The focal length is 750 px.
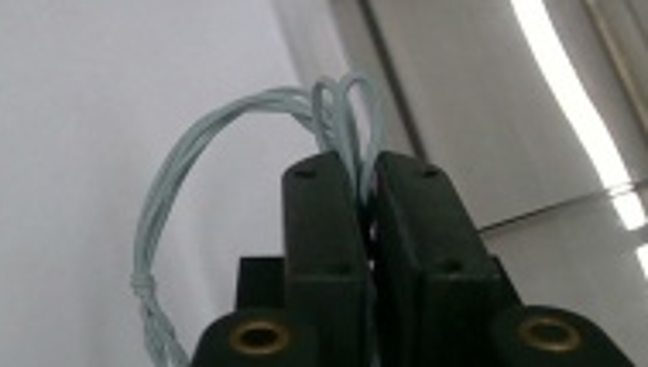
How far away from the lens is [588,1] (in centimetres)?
20.4

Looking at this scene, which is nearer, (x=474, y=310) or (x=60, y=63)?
(x=474, y=310)

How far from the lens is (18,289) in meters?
0.174

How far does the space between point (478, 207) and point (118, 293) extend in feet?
0.298

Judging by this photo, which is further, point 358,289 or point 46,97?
point 46,97

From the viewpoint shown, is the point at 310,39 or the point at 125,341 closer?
the point at 125,341

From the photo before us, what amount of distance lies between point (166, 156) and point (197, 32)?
3.4cm

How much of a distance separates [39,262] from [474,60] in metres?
0.122

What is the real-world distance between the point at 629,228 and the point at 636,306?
20mm

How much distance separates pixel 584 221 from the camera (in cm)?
19.0

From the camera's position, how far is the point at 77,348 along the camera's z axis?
172mm

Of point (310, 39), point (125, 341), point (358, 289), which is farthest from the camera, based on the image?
point (310, 39)

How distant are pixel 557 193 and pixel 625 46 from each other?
4.7 centimetres

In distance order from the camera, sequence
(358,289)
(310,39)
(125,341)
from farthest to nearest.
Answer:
(310,39) → (125,341) → (358,289)

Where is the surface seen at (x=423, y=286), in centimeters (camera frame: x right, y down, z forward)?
(1.0, 1.0, 7.5)

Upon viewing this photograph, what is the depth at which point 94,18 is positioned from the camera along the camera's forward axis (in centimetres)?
19.1

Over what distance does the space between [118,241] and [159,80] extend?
0.042 m

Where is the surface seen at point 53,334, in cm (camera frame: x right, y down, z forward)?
(-6.4, 3.5, 17.3)

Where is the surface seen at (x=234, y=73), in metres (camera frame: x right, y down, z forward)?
(-0.023, -0.028, 0.191)

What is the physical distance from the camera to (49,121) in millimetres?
184

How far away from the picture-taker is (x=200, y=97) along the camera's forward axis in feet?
0.619

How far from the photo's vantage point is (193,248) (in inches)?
7.08

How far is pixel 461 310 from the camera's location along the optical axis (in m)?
0.076
